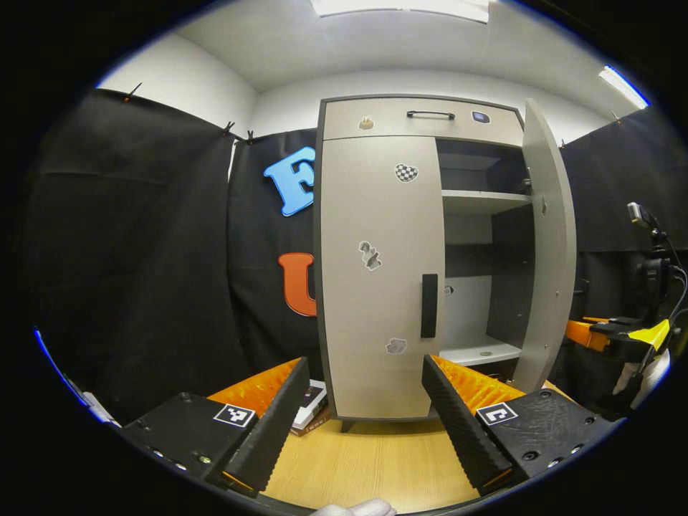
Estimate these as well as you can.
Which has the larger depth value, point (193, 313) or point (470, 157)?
point (193, 313)

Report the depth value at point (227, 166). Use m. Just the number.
0.882

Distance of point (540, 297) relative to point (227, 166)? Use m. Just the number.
1.239

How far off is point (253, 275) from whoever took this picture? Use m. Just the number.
0.931

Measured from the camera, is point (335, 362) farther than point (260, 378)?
yes

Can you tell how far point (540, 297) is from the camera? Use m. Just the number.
0.355

